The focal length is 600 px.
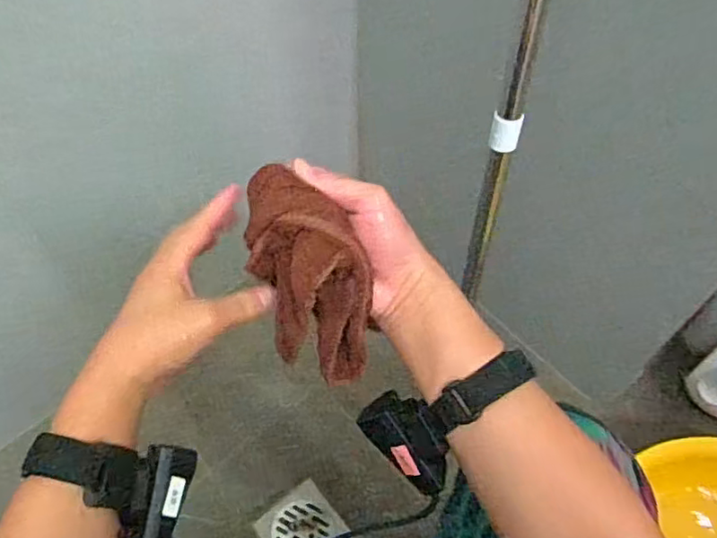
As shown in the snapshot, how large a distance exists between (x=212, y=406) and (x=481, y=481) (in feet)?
1.664

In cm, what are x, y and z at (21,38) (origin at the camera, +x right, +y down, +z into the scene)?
(-28.8, -19.7, 50.2)

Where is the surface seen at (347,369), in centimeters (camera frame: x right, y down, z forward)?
(-0.9, 7.2, 43.0)

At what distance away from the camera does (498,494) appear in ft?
1.276

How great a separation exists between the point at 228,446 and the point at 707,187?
70.4cm

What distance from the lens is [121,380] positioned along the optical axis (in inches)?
13.98

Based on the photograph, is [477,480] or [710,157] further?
[710,157]

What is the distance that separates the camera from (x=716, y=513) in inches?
28.72

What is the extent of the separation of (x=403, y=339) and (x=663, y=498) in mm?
541

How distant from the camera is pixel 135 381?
0.356 metres

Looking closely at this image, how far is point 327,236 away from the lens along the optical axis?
37.5cm

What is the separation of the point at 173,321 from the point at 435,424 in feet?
0.608

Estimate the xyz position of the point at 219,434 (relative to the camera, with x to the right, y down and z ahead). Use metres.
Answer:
(-0.192, 0.227, 0.808)

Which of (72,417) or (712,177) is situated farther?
(712,177)

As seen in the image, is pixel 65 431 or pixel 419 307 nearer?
pixel 65 431

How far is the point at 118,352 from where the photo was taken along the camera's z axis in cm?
36.2

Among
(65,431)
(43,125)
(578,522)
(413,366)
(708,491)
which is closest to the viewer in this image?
(65,431)

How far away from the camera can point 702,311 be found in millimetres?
835

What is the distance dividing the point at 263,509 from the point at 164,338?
1.666 feet

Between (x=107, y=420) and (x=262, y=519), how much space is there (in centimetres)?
50.5

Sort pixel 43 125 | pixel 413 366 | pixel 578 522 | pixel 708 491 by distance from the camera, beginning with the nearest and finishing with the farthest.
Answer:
pixel 578 522 → pixel 413 366 → pixel 43 125 → pixel 708 491

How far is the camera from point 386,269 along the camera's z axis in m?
0.410

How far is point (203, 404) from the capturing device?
812mm
